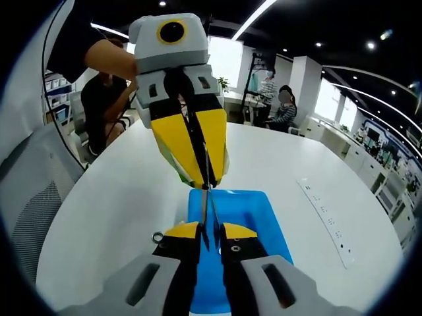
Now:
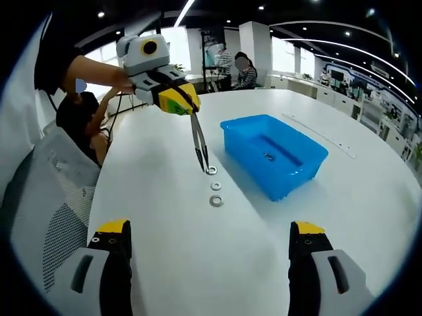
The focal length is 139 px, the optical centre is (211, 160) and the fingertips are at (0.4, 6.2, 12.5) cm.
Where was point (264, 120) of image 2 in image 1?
[255, 198]
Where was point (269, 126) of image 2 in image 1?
[259, 208]
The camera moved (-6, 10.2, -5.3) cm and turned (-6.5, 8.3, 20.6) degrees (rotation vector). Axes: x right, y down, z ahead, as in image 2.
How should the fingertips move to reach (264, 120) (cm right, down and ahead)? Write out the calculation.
In image 1: (255, 198)
Lens distortion: too large to triangulate
Estimated depth ≈ 28.2 cm
Right of the camera ≈ 11.5 cm
Down from the camera ≈ -8.9 cm
From the fingertips = (right, down, depth) − fingertips = (11.5, -8.9, 28.2) − (0.4, 6.2, 12.5) = (11.1, -15.1, 15.7) cm
Would the fingertips close on that exact spot? no
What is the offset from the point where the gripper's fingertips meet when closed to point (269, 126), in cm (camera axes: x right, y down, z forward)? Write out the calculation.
In image 1: (259, 208)
Lens distortion: too large to triangulate
Estimated depth ≈ 28.1 cm
Right of the camera ≈ 12.7 cm
Down from the camera ≈ -7.5 cm
From the fingertips = (right, down, depth) − fingertips = (12.7, -7.5, 28.1) − (0.4, 6.2, 12.5) = (12.3, -13.7, 15.6) cm
Would the fingertips close on that exact spot? no
